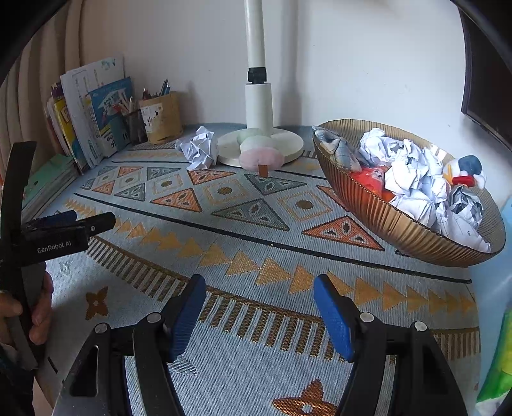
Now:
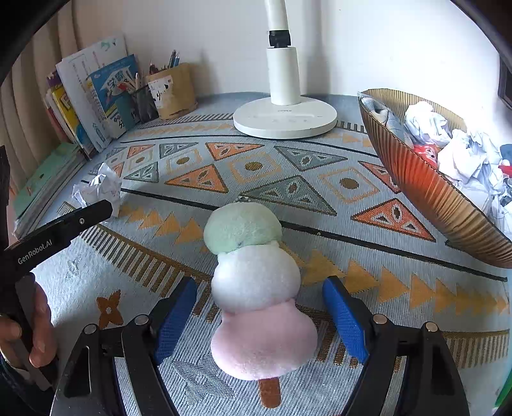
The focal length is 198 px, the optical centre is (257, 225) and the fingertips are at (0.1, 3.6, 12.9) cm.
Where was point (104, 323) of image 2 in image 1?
[92, 314]
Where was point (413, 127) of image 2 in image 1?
[365, 152]
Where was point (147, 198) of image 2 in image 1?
[134, 214]
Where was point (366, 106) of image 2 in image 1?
[318, 137]
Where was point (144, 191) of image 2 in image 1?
[132, 207]
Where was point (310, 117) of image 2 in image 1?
[281, 147]
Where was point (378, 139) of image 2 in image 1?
[326, 167]
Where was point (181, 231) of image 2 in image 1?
[162, 241]
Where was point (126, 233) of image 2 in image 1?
[115, 241]
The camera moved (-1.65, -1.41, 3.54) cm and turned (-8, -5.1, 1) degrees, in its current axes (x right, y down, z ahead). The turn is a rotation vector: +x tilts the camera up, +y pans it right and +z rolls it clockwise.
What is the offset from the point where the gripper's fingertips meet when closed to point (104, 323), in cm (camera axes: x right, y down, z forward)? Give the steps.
In image 1: (92, 314)
Lens distortion: noticeable, but triangulation still works here
With the camera's turn undone = (92, 314) rotated by (8, 5.1, -1) degrees = (128, 280)
Shift in y = 280 - 323 = -43 px
Pixels from centre = 280 - 225 = 55 px
Depth = (focal length · move down - pixels from centre · move ahead) / shift = (198 · (-1.41) - 55 · 3.54) / (-43) = (-279.18 - 194.7) / (-43) = -473.88 / (-43) = 11.0 cm
Right of the camera ≈ -12.5 cm
Down from the camera ≈ 8.0 cm
Offset = (right, down, depth) - fingertips = (-12.5, 8.0, 11.0) - (0.1, 3.6, 12.9) = (-12.6, 4.4, -1.9) cm
Would closing now pinch that exact spot? no
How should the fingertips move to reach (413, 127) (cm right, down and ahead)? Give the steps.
In image 1: (365, 152)
Lens distortion: too large to triangulate
Depth ≈ 13.5 cm
Right of the camera ≈ 15.8 cm
Down from the camera ≈ -10.0 cm
Offset = (right, down, depth) - fingertips = (15.8, -10.0, 13.5) - (0.1, 3.6, 12.9) = (15.7, -13.6, 0.6) cm
Would closing now pinch that exact spot? no
